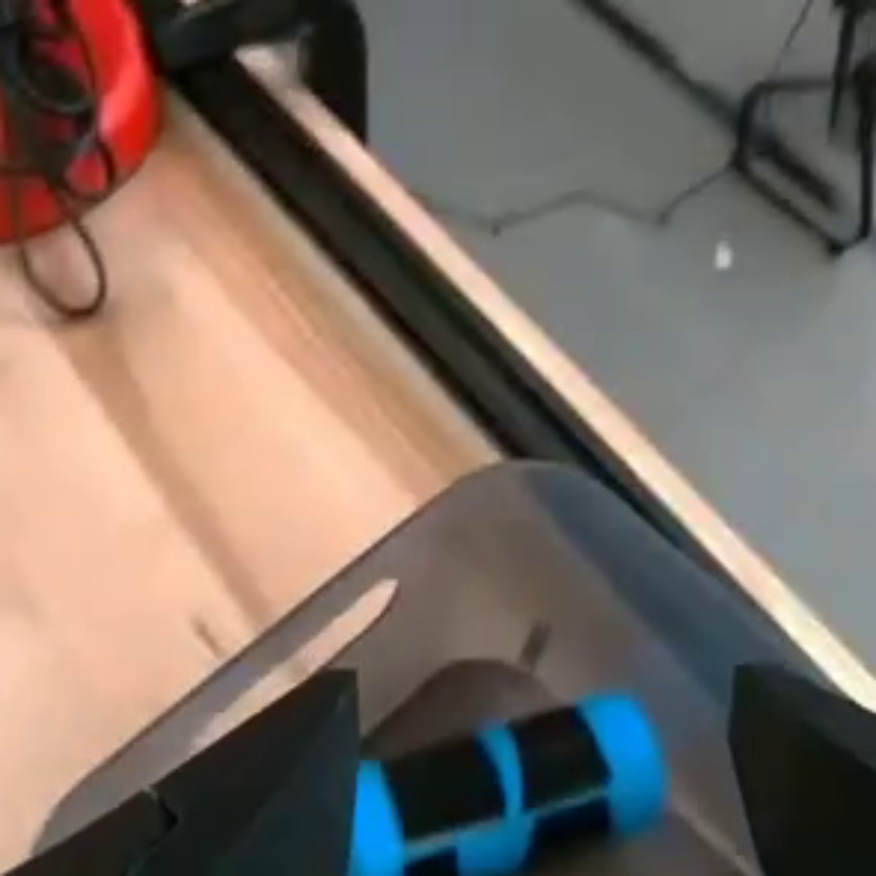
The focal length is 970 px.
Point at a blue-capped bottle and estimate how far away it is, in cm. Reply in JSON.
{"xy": [500, 800], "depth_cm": 21.7}
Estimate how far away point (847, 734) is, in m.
0.084
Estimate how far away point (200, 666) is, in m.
0.262
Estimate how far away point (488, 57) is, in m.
1.771
